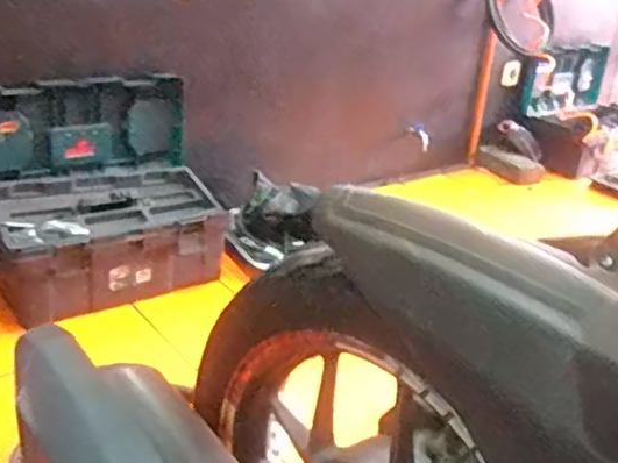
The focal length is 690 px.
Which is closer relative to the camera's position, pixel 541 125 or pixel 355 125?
pixel 355 125

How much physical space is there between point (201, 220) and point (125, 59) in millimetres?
469

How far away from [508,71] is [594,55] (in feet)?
1.56

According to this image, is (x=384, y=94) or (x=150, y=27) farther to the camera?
(x=384, y=94)

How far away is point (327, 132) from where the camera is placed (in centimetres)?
213.5

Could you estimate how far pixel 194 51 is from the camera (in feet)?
5.52

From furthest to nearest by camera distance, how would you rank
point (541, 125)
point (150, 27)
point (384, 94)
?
point (541, 125) > point (384, 94) > point (150, 27)

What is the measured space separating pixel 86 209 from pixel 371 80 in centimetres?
105.9

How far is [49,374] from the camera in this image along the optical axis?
0.54m

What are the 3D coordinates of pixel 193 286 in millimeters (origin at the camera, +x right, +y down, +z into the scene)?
(-241, 116, 1437)

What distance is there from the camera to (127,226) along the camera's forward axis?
4.416 feet

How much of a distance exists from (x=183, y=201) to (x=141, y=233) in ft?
0.58

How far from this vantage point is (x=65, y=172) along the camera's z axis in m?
1.38

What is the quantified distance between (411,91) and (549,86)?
656mm

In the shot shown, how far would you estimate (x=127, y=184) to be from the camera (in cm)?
144.6

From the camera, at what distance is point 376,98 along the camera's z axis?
7.033 ft

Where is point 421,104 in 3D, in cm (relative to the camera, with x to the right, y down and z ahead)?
(36.5, -41.3, 224.3)

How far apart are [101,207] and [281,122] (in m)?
0.78

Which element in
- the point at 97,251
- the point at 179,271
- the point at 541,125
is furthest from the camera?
the point at 541,125

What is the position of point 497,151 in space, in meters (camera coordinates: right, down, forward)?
(0.649, -0.275, 2.393)

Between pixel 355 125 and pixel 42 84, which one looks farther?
pixel 355 125

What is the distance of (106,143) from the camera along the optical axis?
4.784 ft

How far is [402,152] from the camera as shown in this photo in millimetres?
2316
